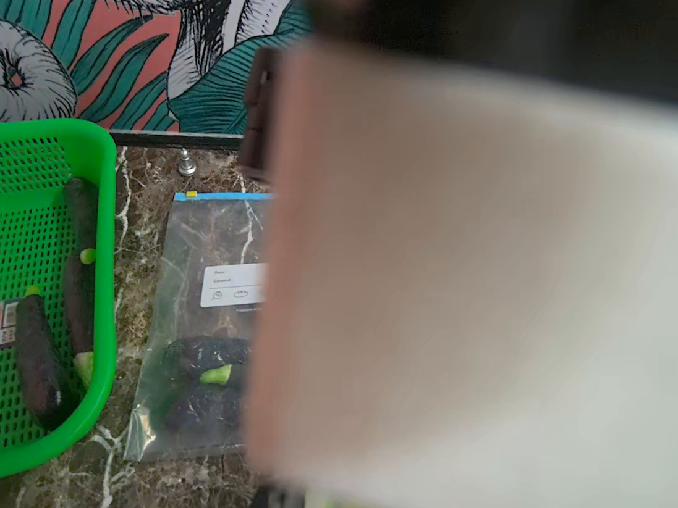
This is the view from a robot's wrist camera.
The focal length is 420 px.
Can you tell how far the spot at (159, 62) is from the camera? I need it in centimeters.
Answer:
61.8 cm
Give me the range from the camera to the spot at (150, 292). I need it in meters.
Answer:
0.517 m
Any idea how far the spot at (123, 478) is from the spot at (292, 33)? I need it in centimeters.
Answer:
54.8 cm
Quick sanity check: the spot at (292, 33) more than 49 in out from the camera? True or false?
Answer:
false
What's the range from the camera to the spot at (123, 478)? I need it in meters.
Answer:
0.413 m
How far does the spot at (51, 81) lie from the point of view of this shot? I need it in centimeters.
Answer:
63.6 cm
